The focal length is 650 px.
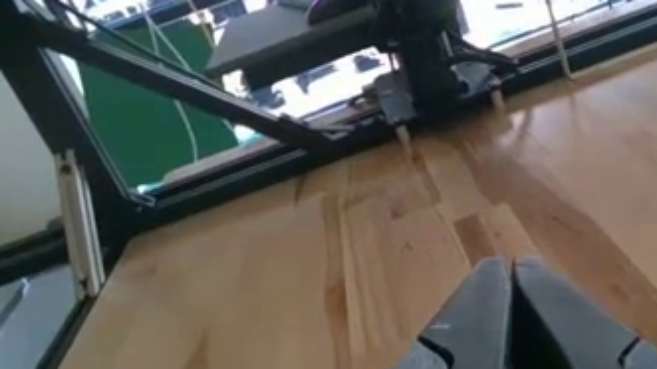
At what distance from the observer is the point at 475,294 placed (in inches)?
3.44

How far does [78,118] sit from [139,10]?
308.0 centimetres

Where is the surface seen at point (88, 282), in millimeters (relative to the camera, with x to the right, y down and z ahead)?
(-211, 88, 632)

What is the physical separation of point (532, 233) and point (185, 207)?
41.3cm

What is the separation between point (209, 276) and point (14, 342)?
0.170 m

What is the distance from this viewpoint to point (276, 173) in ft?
2.342

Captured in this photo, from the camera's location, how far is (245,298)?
511 mm

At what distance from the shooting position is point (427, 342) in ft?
0.241

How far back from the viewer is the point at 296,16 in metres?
1.309

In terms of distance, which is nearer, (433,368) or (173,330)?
(433,368)

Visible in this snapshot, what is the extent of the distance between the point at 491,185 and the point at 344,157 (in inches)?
8.81

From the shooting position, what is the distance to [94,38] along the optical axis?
66.5 cm

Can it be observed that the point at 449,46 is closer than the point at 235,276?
No

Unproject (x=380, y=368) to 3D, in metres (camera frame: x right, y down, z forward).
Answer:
(0.031, 0.105, 0.371)

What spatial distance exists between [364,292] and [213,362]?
10.8 cm

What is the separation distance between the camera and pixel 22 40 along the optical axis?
2.141 feet

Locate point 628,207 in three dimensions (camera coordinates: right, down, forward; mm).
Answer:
(201, 16, 406)

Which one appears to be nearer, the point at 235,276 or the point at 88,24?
the point at 235,276

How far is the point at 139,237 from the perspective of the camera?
2.362 ft

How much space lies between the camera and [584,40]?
0.687m

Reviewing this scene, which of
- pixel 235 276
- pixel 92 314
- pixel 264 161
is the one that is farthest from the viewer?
pixel 264 161

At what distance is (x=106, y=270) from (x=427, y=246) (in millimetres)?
344

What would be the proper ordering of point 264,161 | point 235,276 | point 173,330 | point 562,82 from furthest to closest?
1. point 264,161
2. point 562,82
3. point 235,276
4. point 173,330
